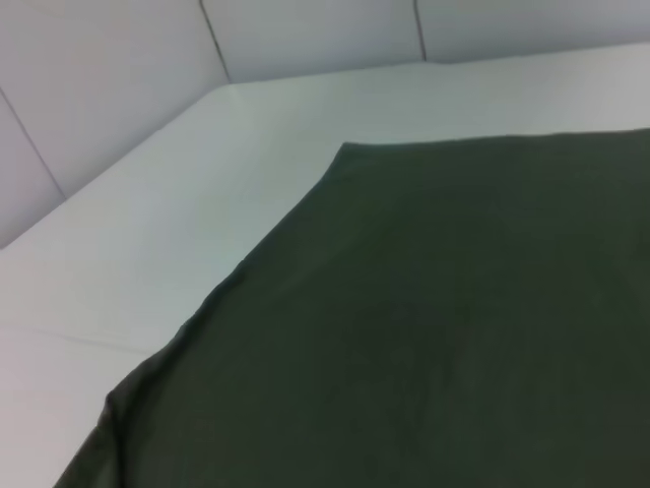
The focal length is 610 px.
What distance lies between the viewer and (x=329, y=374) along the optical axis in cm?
42.5

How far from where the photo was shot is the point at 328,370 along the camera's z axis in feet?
1.406

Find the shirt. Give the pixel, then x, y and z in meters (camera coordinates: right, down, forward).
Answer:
[457, 306], at (0.091, 0.044, 0.444)

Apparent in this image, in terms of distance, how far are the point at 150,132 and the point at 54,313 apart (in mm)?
454

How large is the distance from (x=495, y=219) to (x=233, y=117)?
0.527 metres

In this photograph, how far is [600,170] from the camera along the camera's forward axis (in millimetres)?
535

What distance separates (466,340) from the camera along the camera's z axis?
0.415 m

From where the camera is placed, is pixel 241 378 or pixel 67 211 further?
pixel 67 211

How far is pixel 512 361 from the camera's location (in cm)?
38.9

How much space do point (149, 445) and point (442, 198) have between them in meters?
0.325

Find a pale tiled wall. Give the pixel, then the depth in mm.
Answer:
(103,82), 903 mm

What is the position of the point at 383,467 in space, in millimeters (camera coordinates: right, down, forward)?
(30, 126, 353)

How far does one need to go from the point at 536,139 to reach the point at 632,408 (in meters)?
0.335

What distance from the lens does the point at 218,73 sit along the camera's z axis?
42.72 inches

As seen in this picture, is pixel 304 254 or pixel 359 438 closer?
pixel 359 438

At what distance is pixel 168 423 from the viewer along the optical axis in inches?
16.99

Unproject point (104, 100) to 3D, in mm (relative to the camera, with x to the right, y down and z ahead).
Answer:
(-332, -213, 907)

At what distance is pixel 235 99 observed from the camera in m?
1.003
